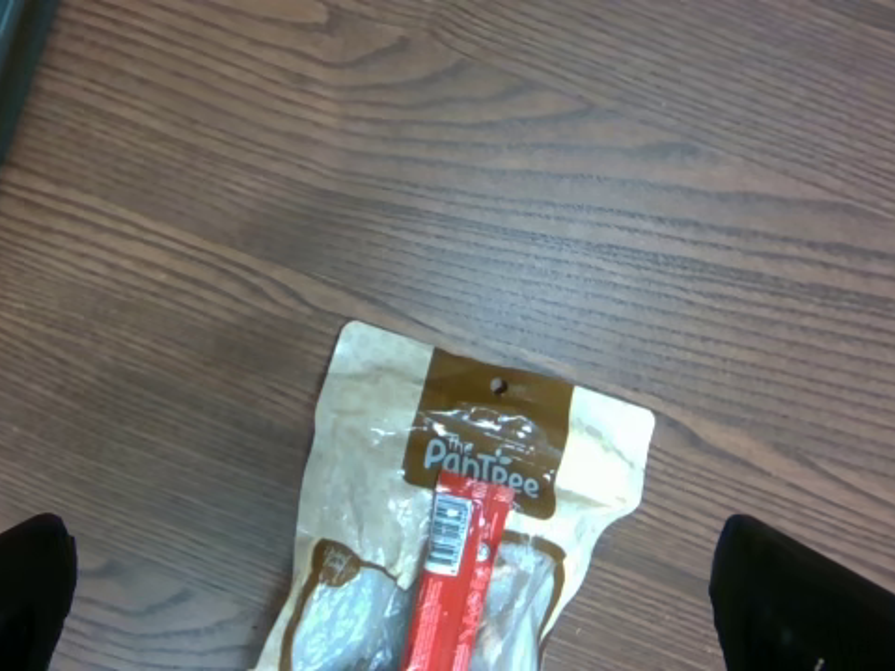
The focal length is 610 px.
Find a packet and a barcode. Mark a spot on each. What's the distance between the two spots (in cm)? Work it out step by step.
Packet: pixel (426, 412), depth ~ 27.0 cm
Barcode: pixel (450, 509), depth ~ 25.8 cm
Difference in the image plane ~ 4.1 cm
Depth difference = 27.0 - 25.8 = 1.2 cm
Distance = sqrt(difference in the image plane**2 + depth difference**2) = sqrt(4.1**2 + 1.2**2) = 4.3 cm
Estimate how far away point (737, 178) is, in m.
0.286
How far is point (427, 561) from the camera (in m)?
0.257
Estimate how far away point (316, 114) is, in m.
0.285
